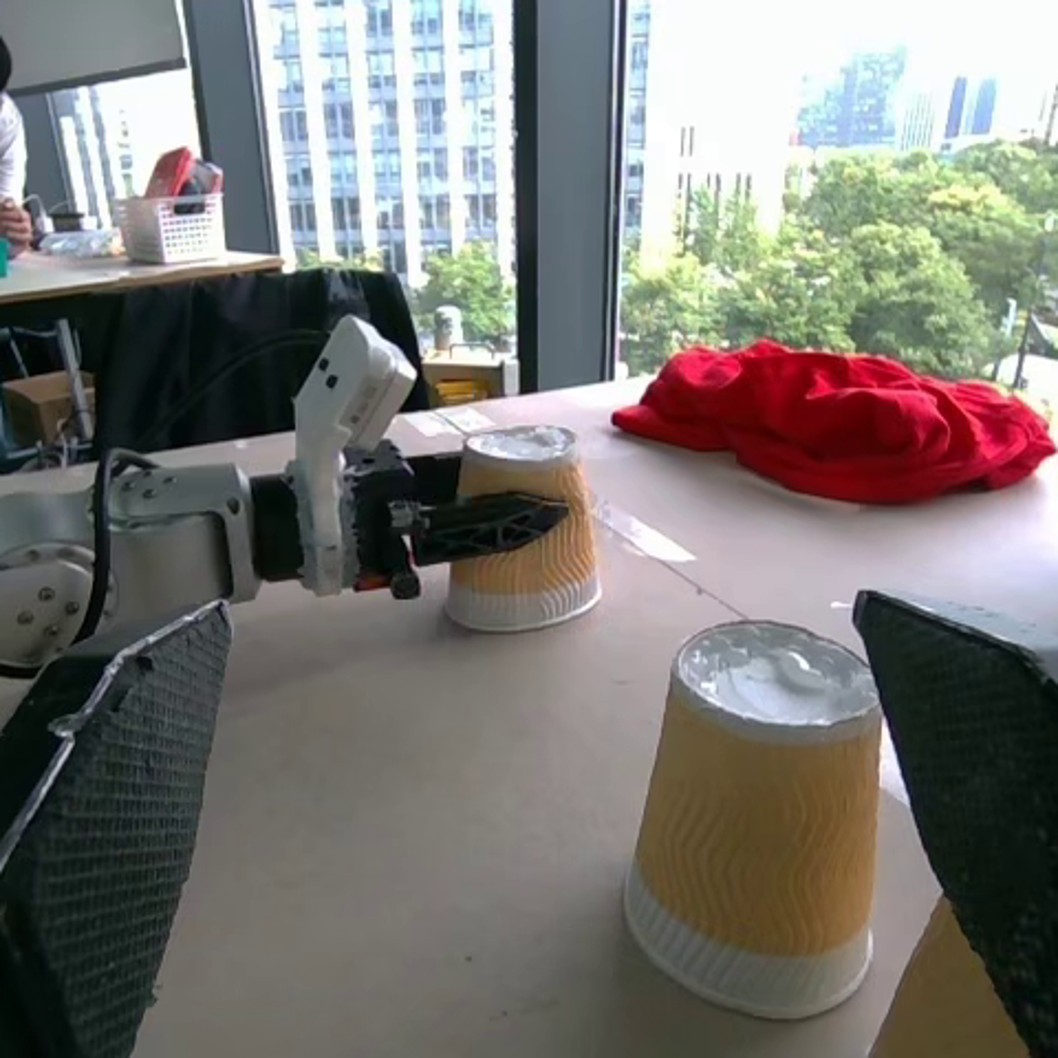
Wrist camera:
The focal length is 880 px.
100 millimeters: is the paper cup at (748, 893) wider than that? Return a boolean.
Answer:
False
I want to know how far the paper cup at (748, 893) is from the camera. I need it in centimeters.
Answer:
Roughly 22 centimeters from the viewpoint.
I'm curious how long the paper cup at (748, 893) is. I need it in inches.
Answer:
It's 4 inches long.
